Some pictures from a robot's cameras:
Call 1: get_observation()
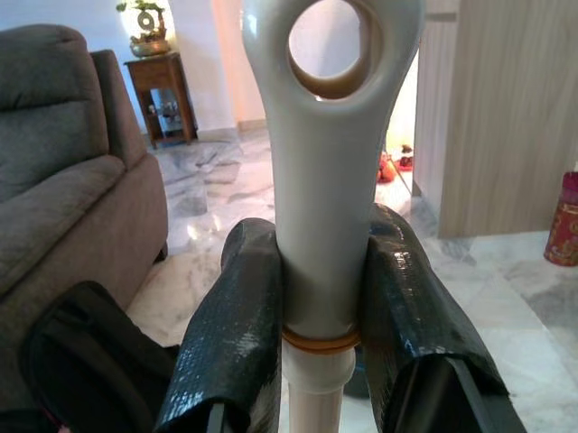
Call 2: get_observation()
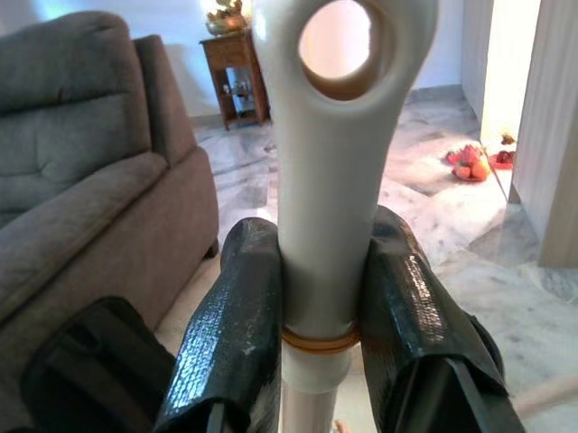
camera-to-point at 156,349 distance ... 89.2 cm
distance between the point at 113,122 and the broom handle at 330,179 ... 106.9 cm
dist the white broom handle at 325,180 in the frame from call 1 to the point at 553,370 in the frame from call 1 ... 114.7 cm
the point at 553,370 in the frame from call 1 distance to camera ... 92.3 cm
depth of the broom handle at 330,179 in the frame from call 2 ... 6.6 cm
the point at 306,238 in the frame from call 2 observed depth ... 7.5 cm
